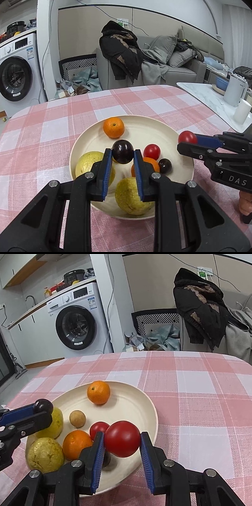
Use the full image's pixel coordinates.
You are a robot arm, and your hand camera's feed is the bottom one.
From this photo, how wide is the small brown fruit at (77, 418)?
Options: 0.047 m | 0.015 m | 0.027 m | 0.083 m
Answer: 0.027 m
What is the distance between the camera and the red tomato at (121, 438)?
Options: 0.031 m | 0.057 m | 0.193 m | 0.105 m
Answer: 0.105 m
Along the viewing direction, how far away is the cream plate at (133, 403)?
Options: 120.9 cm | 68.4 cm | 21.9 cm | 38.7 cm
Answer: 21.9 cm
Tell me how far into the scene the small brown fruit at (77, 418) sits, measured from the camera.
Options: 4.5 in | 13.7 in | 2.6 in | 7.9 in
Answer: 7.9 in
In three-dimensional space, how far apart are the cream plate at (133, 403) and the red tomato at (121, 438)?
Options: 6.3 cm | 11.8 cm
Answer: 11.8 cm
